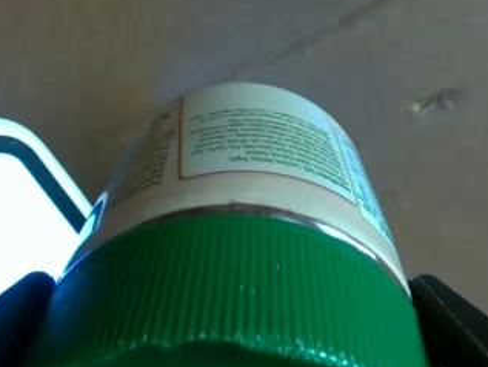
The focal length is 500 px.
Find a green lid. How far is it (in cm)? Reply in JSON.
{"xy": [220, 304], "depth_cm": 6.1}
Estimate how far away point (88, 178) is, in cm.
24.7
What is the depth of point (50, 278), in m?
0.091
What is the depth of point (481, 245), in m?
0.209
